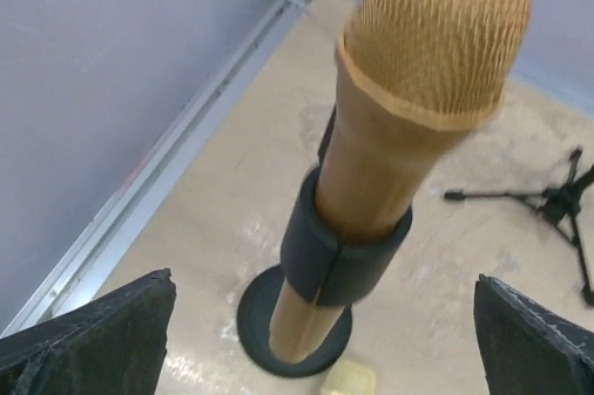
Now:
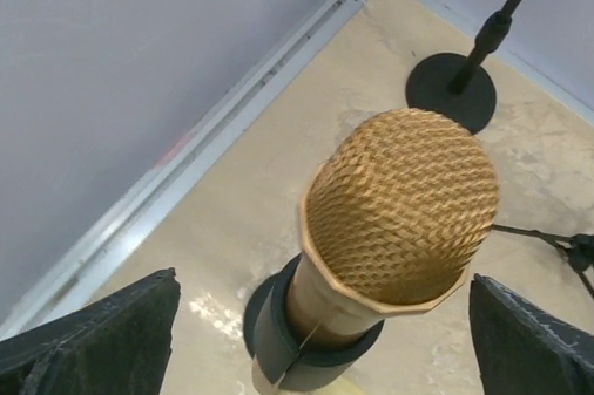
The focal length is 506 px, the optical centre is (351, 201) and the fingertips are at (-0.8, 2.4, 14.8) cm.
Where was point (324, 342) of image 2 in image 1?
[361, 236]
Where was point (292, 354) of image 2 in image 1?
[331, 251]
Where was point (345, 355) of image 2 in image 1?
[383, 246]
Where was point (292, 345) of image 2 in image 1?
[330, 238]
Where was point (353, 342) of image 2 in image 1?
[390, 232]
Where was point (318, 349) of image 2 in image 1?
[356, 244]
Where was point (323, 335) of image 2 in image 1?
[359, 230]
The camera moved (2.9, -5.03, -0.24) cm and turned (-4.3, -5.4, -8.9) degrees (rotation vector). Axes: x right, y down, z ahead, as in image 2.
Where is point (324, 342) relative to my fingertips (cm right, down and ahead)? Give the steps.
In image 1: (361, 236)
Lens distortion: small
With the camera's turn undone = (361, 236) rotated by (4.3, 5.4, 8.9) degrees = (406, 203)
Shift in y = 203 - 342 = -139 px
Pixels from centre = 203 - 201 = 2 px
Depth = (focal length * move down - pixels from centre * move ahead) / shift = (506 * (-5.03) - 2 * (-0.24)) / (-139) = (-2545.18 - (-0.48)) / (-139) = -2544.7 / (-139) = 18.3 cm
Right of the camera = (x - centre x) * depth / focal length = (324 - 351) * 18.3 / 506 = -1.0 cm
Down from the camera = (y - centre y) * depth / focal length = (342 - 201) * 18.3 / 506 = 5.1 cm
From the fingertips = (right, down, depth) - fingertips = (-1.0, 5.1, 18.3) - (-0.8, 2.4, 14.8) = (-0.2, 2.7, 3.5) cm
Would closing now pinch that exact spot? no
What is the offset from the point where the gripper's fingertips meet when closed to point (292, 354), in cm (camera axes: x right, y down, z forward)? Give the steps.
In image 1: (331, 251)
Lens distortion: small
With the camera's turn undone = (331, 251) rotated by (4.3, 5.4, 8.9) degrees = (374, 213)
Shift in y = 213 - 354 = -141 px
Pixels from centre = 213 - 201 = 12 px
Depth = (focal length * move down - pixels from centre * move ahead) / shift = (506 * (-5.03) - 12 * (-0.24)) / (-141) = (-2545.18 - (-2.88)) / (-141) = -2542.3 / (-141) = 18.0 cm
Right of the camera = (x - centre x) * depth / focal length = (292 - 351) * 18.0 / 506 = -2.1 cm
Down from the camera = (y - centre y) * depth / focal length = (354 - 201) * 18.0 / 506 = 5.4 cm
From the fingertips = (right, down, depth) - fingertips = (-2.1, 5.4, 18.0) - (-0.8, 2.4, 14.8) = (-1.3, 3.0, 3.2) cm
Would closing now pinch that exact spot? no
